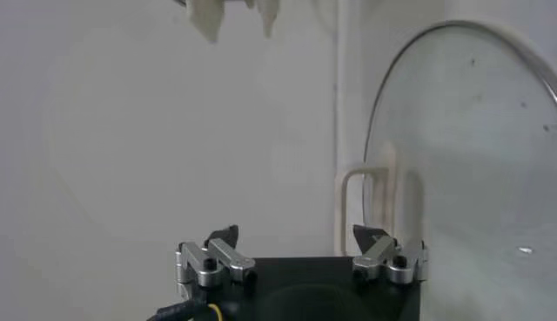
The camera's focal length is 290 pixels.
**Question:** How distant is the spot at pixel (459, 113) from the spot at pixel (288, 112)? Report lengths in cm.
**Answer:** 41.8

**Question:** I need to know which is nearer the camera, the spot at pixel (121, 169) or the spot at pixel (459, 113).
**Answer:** spot at pixel (459, 113)

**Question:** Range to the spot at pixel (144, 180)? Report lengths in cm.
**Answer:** 60.4

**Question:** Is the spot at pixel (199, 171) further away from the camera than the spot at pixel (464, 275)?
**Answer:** yes

